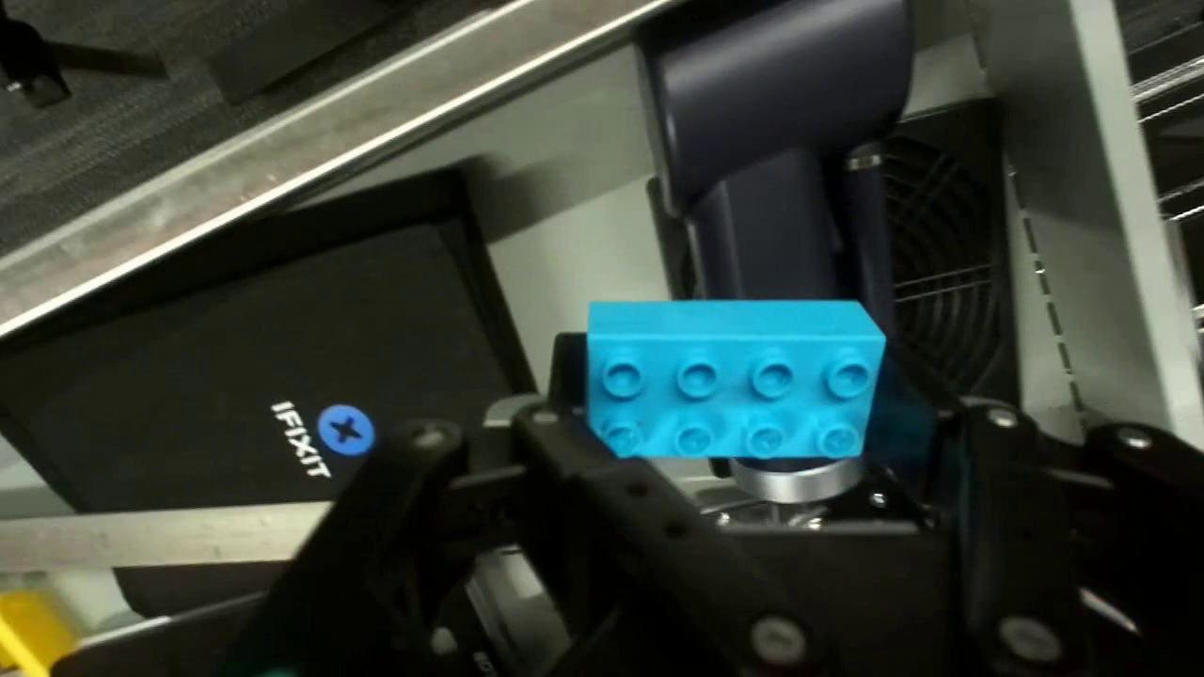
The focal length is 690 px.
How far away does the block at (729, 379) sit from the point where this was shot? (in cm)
14.8
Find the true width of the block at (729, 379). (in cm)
3.5
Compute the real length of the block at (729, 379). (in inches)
2.4
